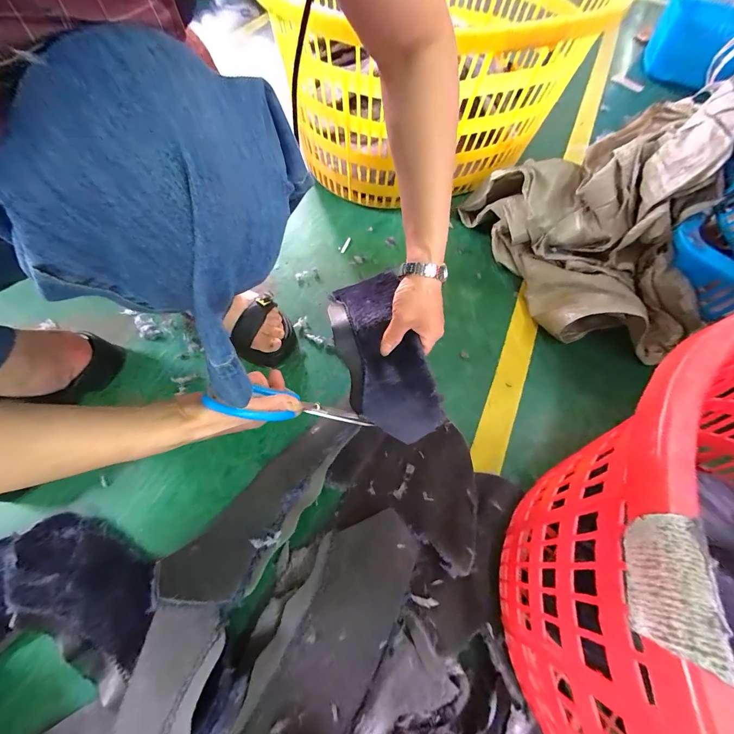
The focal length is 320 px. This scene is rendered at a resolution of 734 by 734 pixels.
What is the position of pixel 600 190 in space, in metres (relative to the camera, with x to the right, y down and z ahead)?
(0.391, -0.296, 0.536)

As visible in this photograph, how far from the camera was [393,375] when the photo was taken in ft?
1.225

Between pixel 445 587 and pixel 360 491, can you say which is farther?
pixel 360 491

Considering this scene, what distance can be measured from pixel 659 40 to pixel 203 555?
178.7 cm

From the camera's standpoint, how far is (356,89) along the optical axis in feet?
1.543

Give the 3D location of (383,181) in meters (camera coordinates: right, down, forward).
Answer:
(0.030, -0.350, 0.604)

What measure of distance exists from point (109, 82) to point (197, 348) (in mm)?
429

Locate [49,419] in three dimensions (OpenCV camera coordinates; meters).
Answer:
(-0.229, 0.038, 0.231)

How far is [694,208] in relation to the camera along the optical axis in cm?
46.6

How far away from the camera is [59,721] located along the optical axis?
321 mm

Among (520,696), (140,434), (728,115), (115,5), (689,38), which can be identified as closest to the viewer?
(115,5)

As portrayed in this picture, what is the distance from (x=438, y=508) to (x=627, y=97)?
1333 mm

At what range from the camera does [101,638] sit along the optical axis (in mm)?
336

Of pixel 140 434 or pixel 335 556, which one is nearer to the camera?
pixel 140 434

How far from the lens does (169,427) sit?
27.8cm

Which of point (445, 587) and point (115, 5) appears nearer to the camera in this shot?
point (115, 5)

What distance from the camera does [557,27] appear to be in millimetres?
661

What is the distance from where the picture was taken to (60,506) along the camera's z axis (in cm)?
39.4

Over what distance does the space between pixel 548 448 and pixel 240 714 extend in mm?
460

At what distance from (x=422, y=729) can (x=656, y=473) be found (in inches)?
13.38

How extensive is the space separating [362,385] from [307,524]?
0.196 m

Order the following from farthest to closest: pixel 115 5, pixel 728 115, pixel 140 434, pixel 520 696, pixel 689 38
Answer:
pixel 689 38 → pixel 728 115 → pixel 520 696 → pixel 140 434 → pixel 115 5

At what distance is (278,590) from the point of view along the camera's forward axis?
378 millimetres
